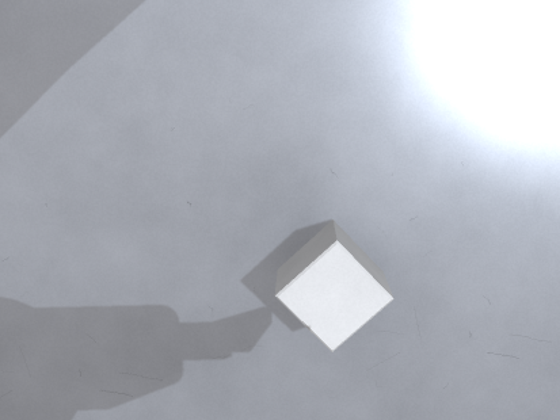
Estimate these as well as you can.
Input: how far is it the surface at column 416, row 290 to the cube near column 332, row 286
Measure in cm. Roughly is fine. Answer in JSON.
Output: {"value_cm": 5}
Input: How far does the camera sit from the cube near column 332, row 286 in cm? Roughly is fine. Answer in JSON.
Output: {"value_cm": 21}
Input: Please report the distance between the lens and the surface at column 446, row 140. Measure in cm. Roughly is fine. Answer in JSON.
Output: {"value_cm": 23}
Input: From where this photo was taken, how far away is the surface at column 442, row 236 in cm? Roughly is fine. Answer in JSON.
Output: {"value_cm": 23}
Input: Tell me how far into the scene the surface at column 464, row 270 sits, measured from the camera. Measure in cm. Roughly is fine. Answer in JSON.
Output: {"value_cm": 24}
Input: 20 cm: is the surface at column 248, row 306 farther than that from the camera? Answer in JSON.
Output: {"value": true}
